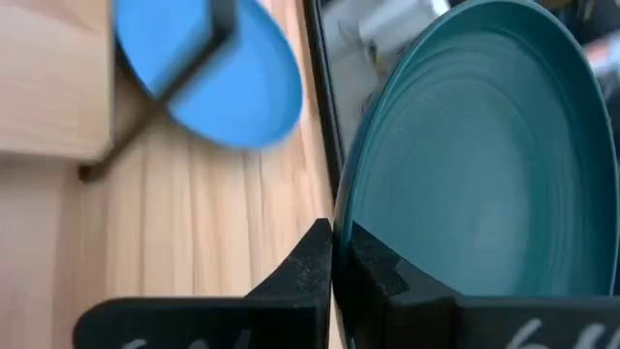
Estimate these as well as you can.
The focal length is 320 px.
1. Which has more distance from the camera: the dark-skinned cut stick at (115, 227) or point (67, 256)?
This image doesn't seem to have a dark-skinned cut stick in it.
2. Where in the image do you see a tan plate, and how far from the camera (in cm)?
No tan plate in view, so I can't say.
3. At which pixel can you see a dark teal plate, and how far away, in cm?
(484, 154), 15.4 cm
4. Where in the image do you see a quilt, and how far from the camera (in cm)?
I don't see any quilt in this image.
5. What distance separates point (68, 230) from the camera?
around 19.6 cm
